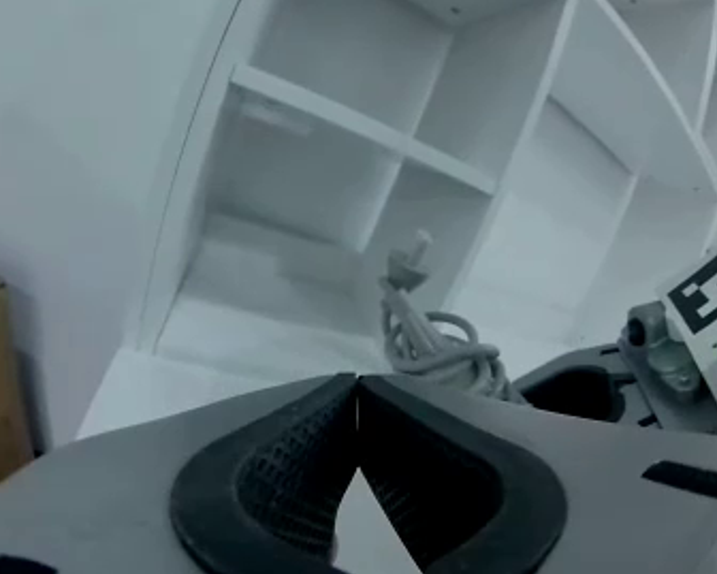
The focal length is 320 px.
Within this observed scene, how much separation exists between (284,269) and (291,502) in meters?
0.434

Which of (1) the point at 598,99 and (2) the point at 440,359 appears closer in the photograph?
(2) the point at 440,359

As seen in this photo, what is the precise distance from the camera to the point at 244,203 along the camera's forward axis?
0.443 metres

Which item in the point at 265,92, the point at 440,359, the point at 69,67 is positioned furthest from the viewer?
the point at 69,67

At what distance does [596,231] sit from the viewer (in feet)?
2.373

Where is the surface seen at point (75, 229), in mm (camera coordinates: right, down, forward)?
(-415, -66, 376)

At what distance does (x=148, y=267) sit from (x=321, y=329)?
0.224 metres

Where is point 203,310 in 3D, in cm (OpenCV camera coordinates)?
(-16.6, 3.0, 33.3)

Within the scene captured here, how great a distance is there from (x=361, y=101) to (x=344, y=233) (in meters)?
0.209

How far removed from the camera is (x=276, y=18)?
0.303 m

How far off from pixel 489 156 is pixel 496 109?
0.189 feet

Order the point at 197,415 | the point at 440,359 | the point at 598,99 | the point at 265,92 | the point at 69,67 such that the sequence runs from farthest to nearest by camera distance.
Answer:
the point at 598,99
the point at 69,67
the point at 265,92
the point at 440,359
the point at 197,415

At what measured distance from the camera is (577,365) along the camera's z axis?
0.659 ft

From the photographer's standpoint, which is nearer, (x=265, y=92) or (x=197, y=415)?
(x=197, y=415)

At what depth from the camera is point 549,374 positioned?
212 mm

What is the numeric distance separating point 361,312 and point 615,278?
76.1cm

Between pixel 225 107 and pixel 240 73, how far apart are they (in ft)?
0.136

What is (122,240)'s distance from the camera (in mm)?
403

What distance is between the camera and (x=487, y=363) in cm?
17.3

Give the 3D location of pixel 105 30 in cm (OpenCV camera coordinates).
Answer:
(-32.6, -30.9, 25.9)

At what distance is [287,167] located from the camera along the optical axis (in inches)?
17.24

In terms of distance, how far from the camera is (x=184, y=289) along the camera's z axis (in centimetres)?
34.6

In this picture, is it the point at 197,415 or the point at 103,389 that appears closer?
the point at 197,415
